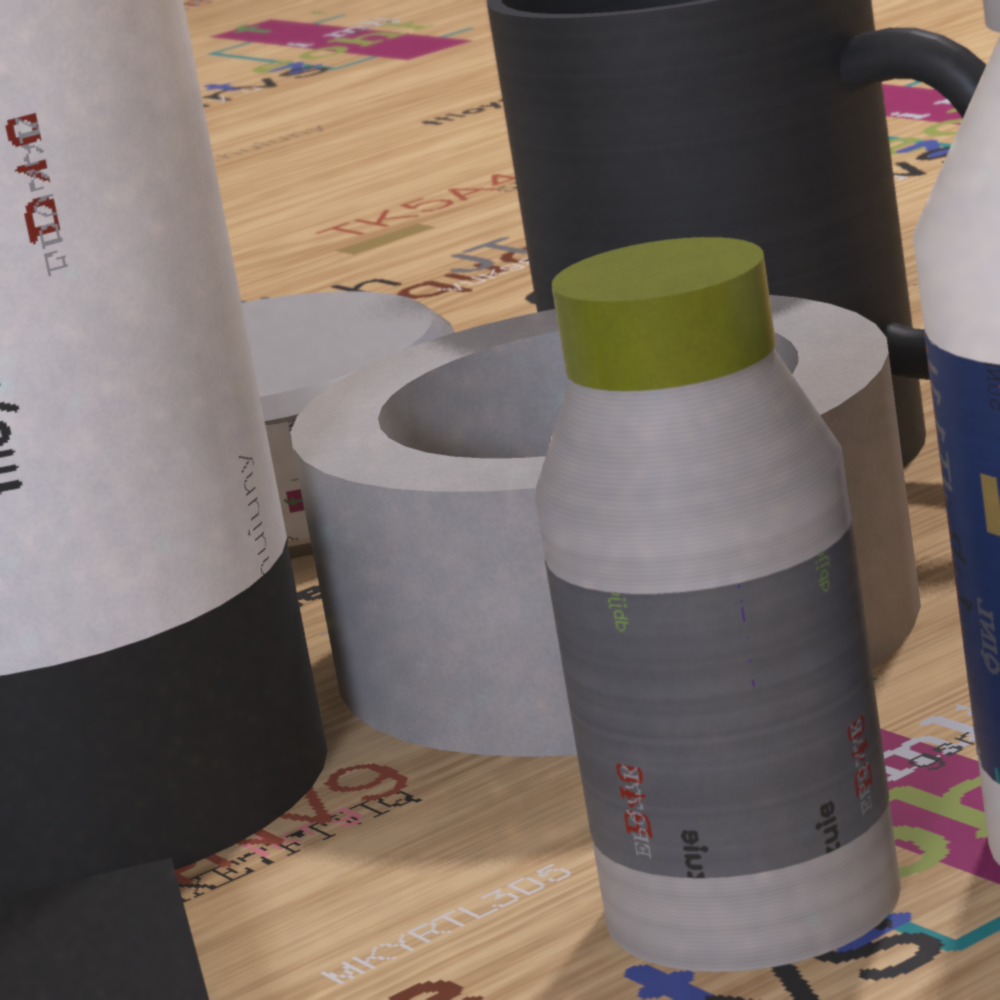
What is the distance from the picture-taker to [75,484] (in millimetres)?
518

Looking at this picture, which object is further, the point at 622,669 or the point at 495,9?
the point at 495,9

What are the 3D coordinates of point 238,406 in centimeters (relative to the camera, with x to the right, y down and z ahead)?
(-4.3, -1.5, 54.2)

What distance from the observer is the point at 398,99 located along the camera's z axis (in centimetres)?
109.5

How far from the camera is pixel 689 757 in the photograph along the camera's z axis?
18.34 inches

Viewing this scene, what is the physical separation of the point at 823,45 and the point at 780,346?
0.068 m

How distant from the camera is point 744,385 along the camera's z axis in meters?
0.458

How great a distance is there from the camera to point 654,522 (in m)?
0.455

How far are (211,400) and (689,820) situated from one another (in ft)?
0.379

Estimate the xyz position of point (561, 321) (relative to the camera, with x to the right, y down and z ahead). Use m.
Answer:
(0.009, -0.025, 0.463)

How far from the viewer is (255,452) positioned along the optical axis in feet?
1.800

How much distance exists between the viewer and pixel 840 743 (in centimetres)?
47.1

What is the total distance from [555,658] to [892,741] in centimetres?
5.7

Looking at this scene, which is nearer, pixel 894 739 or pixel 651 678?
pixel 651 678

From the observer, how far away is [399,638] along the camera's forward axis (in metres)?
0.568

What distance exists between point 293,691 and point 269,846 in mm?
29

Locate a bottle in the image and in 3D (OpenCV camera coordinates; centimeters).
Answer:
(710, 620), at (2.9, 1.7, 45.8)

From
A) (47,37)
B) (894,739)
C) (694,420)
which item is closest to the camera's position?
(694,420)
